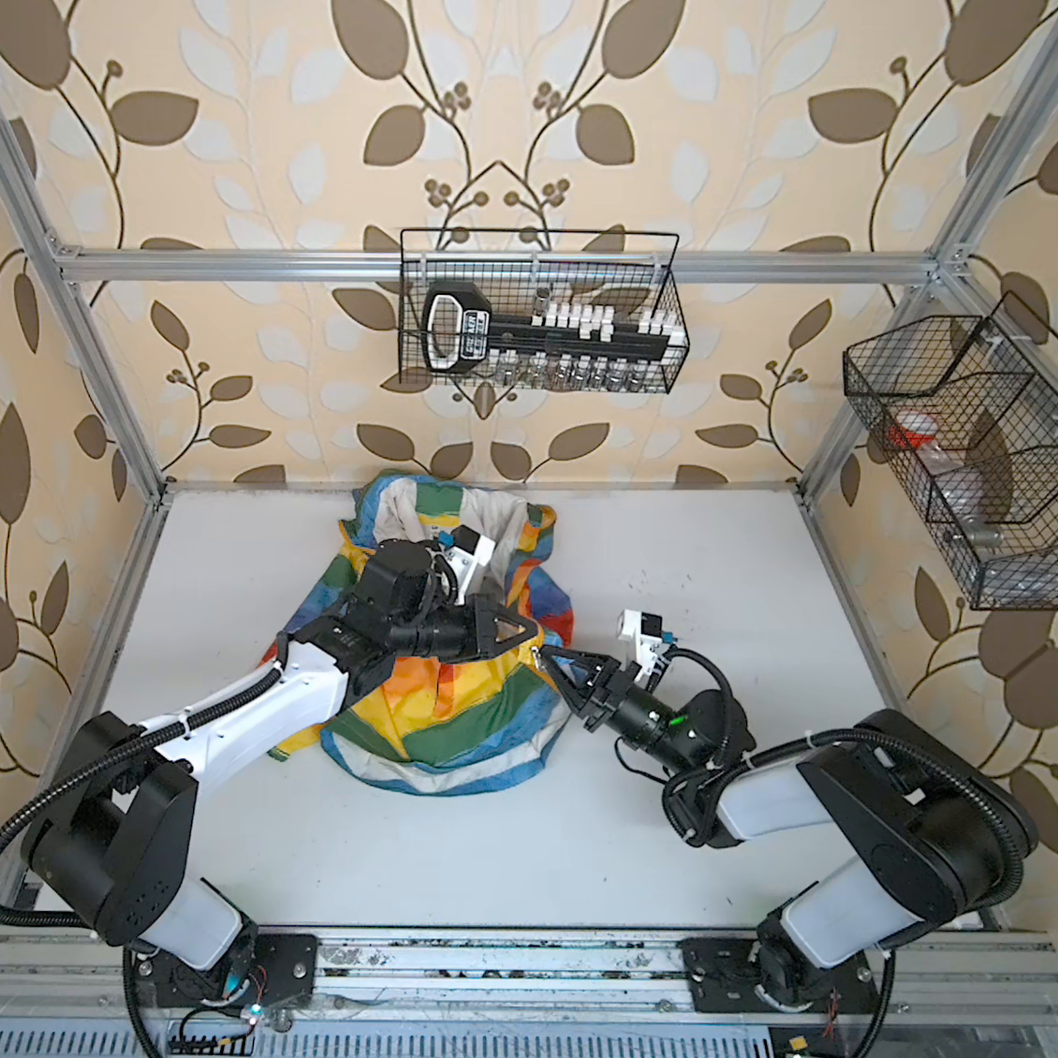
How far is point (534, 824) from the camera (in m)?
0.86
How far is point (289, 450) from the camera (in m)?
1.20
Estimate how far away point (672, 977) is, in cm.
76.1
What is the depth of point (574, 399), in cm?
111.8
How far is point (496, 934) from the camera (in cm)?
78.1
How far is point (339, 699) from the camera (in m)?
0.61
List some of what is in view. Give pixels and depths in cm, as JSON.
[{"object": "rainbow coloured jacket white lining", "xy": [492, 723], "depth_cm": 92.4}, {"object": "red lidded clear container", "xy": [917, 429], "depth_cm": 81.9}, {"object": "aluminium frame rails", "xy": [975, 1024], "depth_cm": 76.1}, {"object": "black white tool in basket", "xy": [460, 328], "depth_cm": 84.4}]
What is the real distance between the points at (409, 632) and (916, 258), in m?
0.85
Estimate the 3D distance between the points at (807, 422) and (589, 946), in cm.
88.6
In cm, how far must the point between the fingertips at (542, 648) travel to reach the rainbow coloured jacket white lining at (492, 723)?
18.3
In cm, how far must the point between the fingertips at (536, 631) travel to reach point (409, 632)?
16.7
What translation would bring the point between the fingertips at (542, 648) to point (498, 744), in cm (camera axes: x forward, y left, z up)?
11.2, 4.1, -14.1
